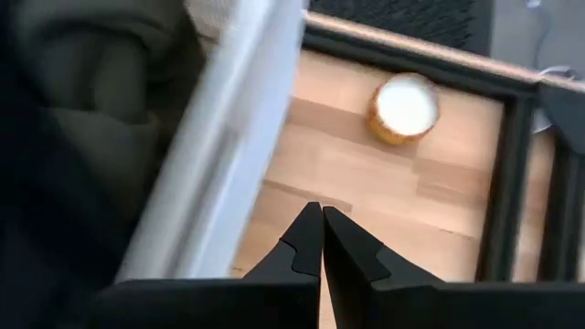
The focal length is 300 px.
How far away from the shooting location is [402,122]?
26.8 centimetres

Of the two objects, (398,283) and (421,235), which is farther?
(421,235)

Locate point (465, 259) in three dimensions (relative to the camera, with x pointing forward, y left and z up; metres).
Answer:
(0.274, -0.160, -0.086)

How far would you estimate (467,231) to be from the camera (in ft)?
0.912

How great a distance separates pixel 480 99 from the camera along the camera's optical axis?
0.300 meters

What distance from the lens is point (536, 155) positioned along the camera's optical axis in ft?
0.956

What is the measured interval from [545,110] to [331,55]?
0.710 ft

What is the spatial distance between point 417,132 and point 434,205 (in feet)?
0.240

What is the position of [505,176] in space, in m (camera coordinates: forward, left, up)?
(0.279, -0.202, -0.009)

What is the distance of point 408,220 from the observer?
0.915ft

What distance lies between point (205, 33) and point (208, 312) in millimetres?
320

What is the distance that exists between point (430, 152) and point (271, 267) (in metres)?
0.269

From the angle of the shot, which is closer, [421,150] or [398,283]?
[398,283]

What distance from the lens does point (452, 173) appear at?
0.287 meters

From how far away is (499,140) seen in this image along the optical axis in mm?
293

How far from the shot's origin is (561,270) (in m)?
0.262

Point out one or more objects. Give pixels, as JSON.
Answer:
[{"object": "bin wall", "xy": [228, 137]}, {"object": "dark olive garment", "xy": [91, 74]}]
